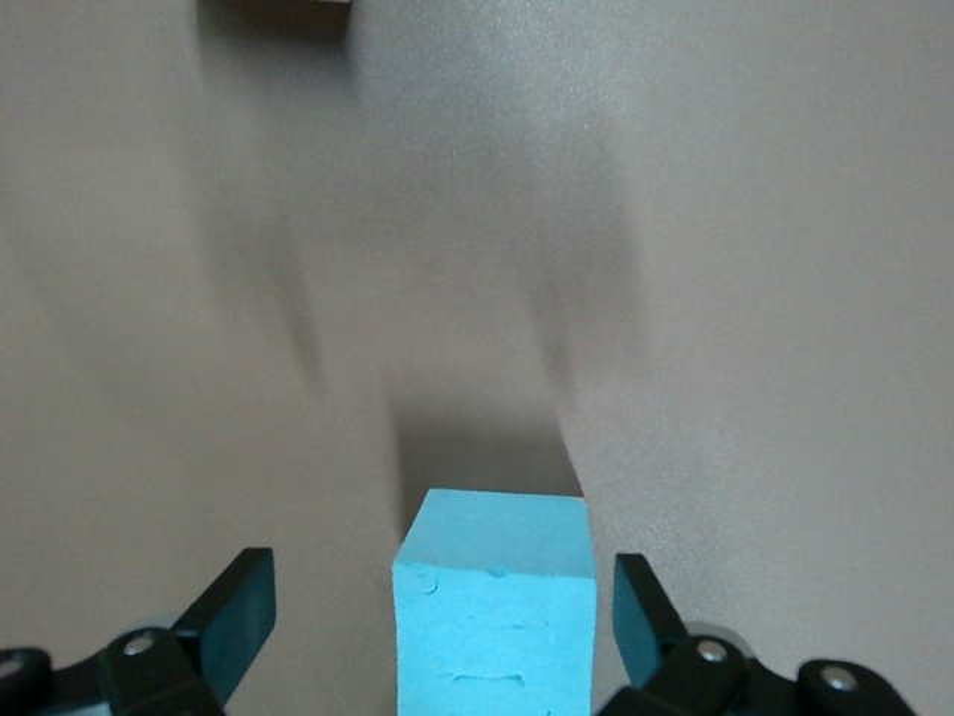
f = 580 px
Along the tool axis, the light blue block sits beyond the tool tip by 0.008m.
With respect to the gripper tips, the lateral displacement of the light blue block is 0.014m right.
